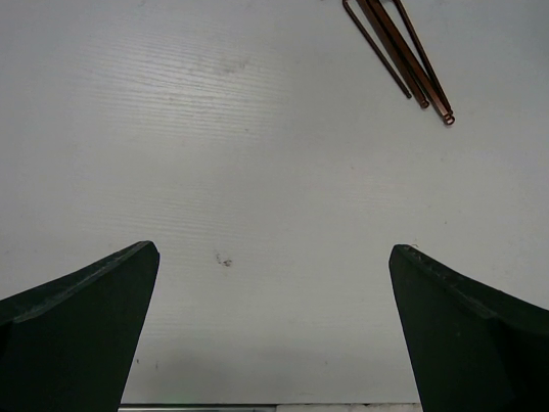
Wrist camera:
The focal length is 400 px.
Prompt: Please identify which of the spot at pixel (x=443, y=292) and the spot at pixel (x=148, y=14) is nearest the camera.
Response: The spot at pixel (x=443, y=292).

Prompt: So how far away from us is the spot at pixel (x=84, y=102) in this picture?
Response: 36.6 centimeters.

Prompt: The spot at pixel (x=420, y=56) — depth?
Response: 40.8 centimeters.

